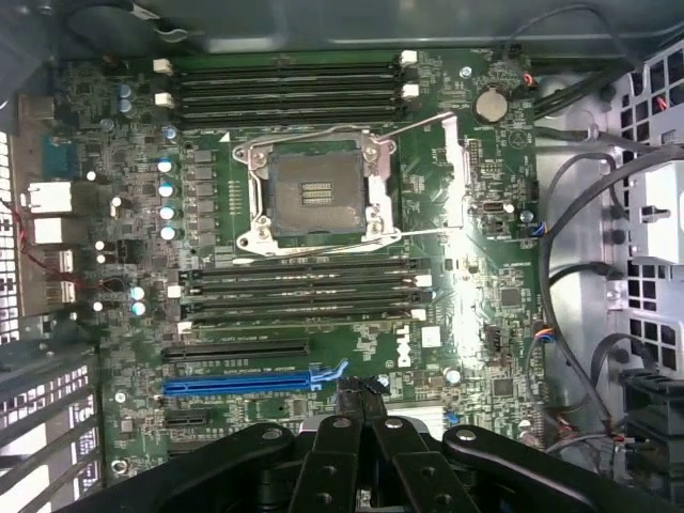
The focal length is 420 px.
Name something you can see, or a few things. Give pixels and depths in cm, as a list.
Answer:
- bare CPU socket (314,195): 26.4 cm

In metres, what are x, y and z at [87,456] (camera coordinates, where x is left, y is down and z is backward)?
(0.152, 0.117, -0.250)

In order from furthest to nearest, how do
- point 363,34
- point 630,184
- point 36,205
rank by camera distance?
point 363,34 → point 36,205 → point 630,184

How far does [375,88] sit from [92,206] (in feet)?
0.619

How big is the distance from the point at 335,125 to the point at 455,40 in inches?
3.64

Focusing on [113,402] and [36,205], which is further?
[113,402]

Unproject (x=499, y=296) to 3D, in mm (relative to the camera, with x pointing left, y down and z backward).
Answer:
(-102, 23, -271)

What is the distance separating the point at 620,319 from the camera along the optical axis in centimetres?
28.8

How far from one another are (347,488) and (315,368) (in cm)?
19.1

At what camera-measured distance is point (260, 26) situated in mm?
241

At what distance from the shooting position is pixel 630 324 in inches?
11.04

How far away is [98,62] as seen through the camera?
259 millimetres

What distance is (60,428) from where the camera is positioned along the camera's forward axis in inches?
8.86

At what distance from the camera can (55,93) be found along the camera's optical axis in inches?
9.86

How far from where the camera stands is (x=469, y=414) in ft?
0.888

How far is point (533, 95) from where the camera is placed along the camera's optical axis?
26.7 centimetres

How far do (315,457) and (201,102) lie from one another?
23.6cm

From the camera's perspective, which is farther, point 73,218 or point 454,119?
point 73,218
